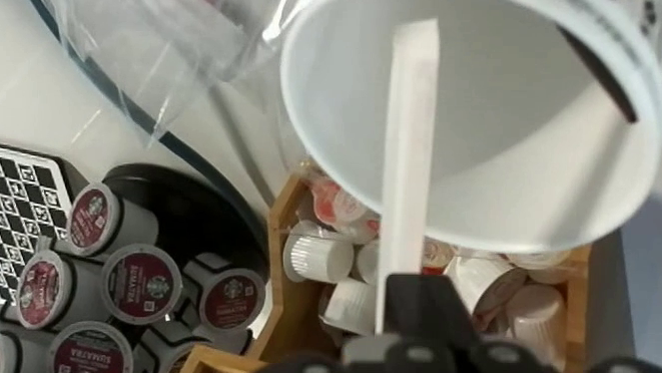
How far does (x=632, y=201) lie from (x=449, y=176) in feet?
0.191

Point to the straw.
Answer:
(409, 149)

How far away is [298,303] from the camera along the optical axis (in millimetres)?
424

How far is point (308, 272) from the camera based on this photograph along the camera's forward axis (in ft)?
1.335

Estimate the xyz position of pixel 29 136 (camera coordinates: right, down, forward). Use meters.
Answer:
(-0.235, -0.039, 0.565)

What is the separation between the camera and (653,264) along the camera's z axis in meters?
0.380

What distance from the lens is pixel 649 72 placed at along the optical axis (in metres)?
0.152

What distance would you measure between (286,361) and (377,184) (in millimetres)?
99

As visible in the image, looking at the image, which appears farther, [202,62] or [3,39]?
[3,39]

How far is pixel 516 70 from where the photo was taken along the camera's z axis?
0.236 m

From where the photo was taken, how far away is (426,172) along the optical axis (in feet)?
0.554

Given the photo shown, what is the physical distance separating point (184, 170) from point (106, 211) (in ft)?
0.200

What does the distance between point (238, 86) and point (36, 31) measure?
14.1 cm

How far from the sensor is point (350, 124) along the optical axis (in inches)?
8.17

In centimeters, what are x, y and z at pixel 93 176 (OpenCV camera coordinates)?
(-18.9, -0.8, 57.7)

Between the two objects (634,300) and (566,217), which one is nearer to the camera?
(566,217)

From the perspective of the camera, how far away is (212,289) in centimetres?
48.2

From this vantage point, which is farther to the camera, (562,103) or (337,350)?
(337,350)
